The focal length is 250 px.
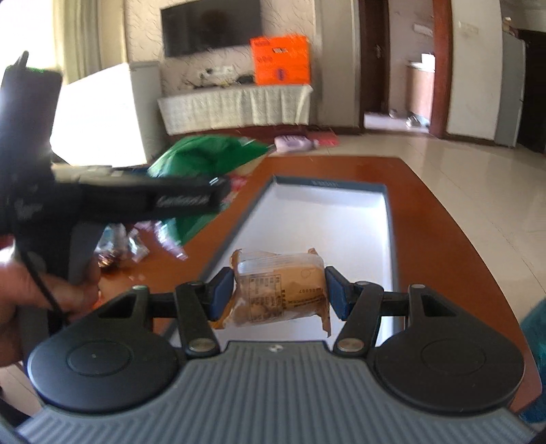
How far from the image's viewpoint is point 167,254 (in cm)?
29.5

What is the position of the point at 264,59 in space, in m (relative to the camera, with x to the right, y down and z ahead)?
(-0.095, -1.100, 1.614)

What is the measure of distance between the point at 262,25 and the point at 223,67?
1.736 ft

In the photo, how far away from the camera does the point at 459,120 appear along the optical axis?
209.4 centimetres

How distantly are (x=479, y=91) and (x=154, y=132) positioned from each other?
3.37m

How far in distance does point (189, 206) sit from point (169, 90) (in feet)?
8.27

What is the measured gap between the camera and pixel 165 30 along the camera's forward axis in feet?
5.66

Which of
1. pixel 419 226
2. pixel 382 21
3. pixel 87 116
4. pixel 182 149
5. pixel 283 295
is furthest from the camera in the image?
pixel 382 21

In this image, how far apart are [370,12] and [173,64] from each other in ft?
8.83

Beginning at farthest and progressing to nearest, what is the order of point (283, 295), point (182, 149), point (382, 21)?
point (382, 21), point (182, 149), point (283, 295)

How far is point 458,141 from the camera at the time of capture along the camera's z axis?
2.21 metres

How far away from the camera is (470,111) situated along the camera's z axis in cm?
202.3

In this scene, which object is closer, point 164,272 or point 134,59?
point 164,272

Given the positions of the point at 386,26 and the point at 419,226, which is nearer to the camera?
the point at 419,226

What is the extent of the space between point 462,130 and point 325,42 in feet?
5.81

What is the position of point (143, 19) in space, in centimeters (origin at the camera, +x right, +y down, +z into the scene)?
(-132.2, -189.2, 170.3)

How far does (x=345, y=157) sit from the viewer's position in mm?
531

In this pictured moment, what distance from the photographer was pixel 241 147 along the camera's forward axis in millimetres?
192

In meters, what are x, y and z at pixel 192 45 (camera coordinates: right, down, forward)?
(-0.763, -1.487, 1.828)

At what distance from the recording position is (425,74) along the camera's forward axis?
2.46 metres

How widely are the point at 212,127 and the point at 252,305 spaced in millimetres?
2017

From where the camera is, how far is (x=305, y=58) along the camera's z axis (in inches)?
61.37

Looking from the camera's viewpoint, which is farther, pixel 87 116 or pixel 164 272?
pixel 87 116
